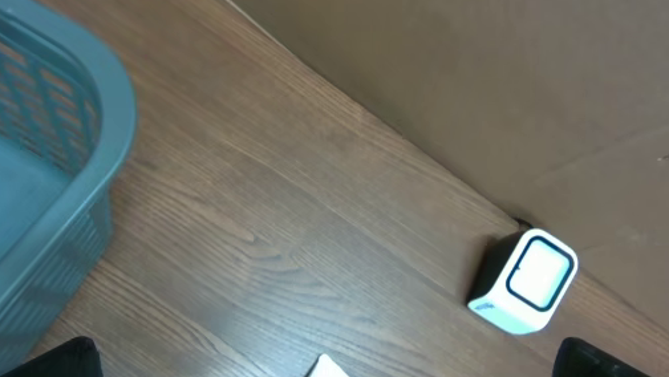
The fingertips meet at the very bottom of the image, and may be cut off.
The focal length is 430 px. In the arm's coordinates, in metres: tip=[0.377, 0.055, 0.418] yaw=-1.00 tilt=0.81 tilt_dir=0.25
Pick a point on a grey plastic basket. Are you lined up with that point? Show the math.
Grey plastic basket: pixel (15, 96)
Where the gripper would land if lowered straight down: (197, 347)
Error right in the image: about -0.172 m
Error up in the image: about 0.196 m
Image right, in the arm's axes = (cos(yaw), sin(yaw)) = (cos(-1.00), sin(-1.00)) = (0.540, -0.841)
Image up, in the arm's axes = (-sin(yaw), cos(yaw)) = (0.841, 0.540)
Move = error right * image right + error up * image up = -0.172 * (0.540, -0.841) + 0.196 * (0.841, 0.540) = (0.072, 0.250) m
Target = tip + move = (0.377, 0.055) + (0.072, 0.250) = (0.449, 0.305) m
Length of the move = sqrt(0.072^2 + 0.250^2) = 0.260 m
Lined up (within 0.02 m)? 0.260 >= 0.02, so no
